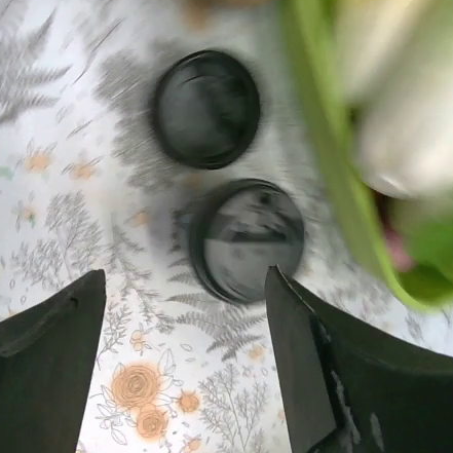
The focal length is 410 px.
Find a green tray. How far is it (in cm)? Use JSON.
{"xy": [422, 289], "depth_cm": 38.3}
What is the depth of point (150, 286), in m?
0.361
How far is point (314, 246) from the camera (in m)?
0.410
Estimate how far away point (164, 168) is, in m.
0.353
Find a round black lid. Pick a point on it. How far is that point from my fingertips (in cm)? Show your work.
Where the fingertips would meet: at (185, 279), depth ~ 14.9 cm
Round black lid: at (205, 102), depth ~ 32.8 cm
Ahead = object depth - fingertip depth = 32.8 - 14.9 = 17.9 cm
Right of the fingertips ~ 1.5 cm
Down from the fingertips ~ -12.1 cm
Total distance = sqrt(ahead**2 + right**2 + down**2) = sqrt(17.9**2 + 1.5**2 + (-12.1)**2) = 21.7 cm
